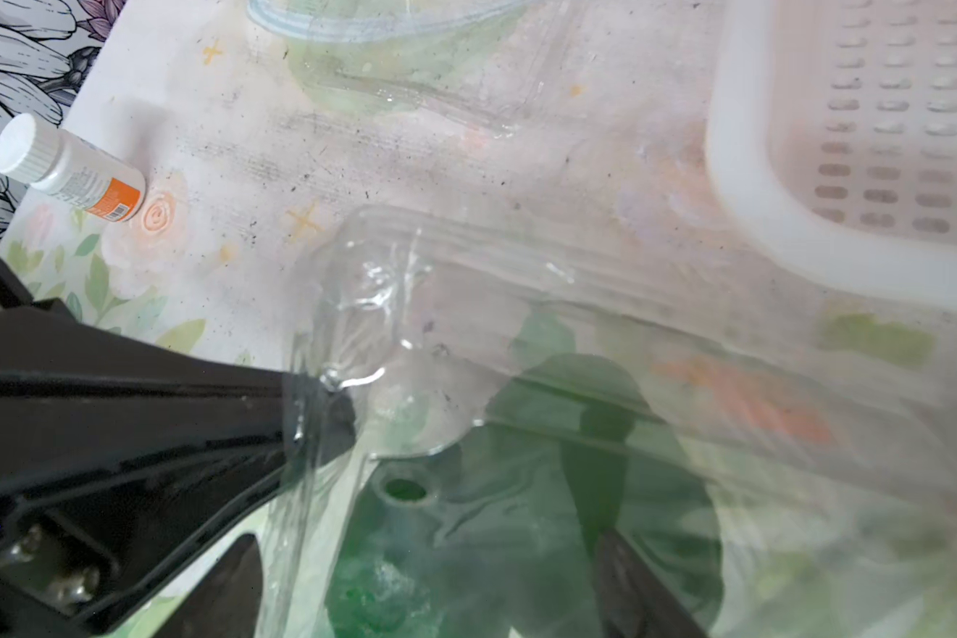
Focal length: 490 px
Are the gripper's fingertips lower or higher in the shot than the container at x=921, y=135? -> lower
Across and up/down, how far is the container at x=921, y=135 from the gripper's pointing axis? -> 20.0 centimeters right, then 4.6 centimeters up
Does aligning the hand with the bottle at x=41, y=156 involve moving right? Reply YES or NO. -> NO
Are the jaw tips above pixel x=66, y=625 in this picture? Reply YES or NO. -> YES
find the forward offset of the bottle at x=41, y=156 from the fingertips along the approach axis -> 24.2 centimeters
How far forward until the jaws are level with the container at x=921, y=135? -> 13.8 centimeters
